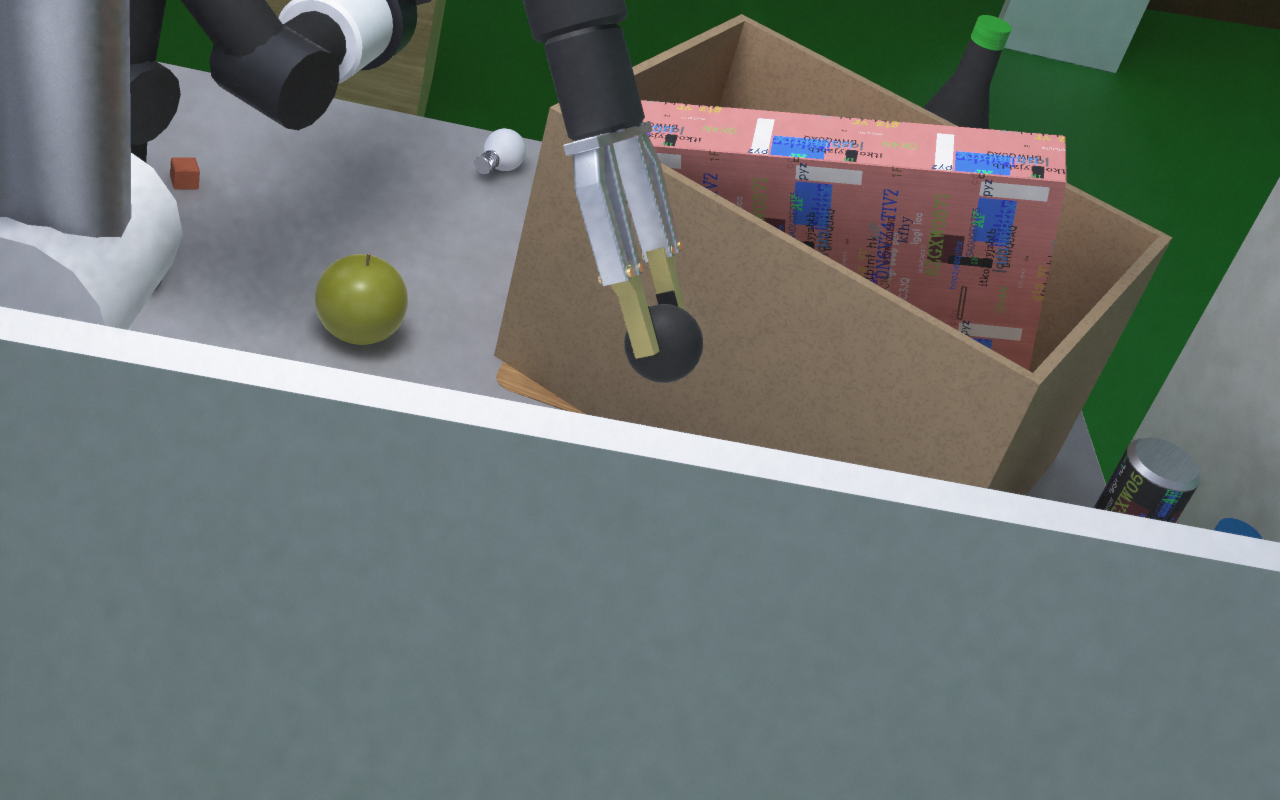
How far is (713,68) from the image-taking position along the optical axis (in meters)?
1.279

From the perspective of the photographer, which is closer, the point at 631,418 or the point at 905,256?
the point at 905,256

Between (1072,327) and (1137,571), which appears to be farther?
(1072,327)

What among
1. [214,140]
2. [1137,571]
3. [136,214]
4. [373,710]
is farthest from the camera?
[214,140]

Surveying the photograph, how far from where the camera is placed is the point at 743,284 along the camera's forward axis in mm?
1074

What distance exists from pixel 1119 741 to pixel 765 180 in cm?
46.0

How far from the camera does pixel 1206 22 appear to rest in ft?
13.617

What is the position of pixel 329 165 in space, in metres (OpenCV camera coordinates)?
(-0.268, -0.202, 1.388)

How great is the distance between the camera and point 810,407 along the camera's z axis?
1087 millimetres

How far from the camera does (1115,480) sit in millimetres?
1117

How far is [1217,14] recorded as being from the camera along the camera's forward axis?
4.171 m

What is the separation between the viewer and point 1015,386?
0.991 metres

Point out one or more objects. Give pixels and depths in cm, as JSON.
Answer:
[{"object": "bulb", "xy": [501, 152], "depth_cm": 141.8}]

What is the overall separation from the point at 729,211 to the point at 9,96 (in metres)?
0.454

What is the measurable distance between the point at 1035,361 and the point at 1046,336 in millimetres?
25

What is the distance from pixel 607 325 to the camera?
45.60 inches

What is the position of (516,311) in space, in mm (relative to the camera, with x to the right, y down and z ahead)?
(-92, -66, 1203)

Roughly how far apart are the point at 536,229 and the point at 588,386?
124mm
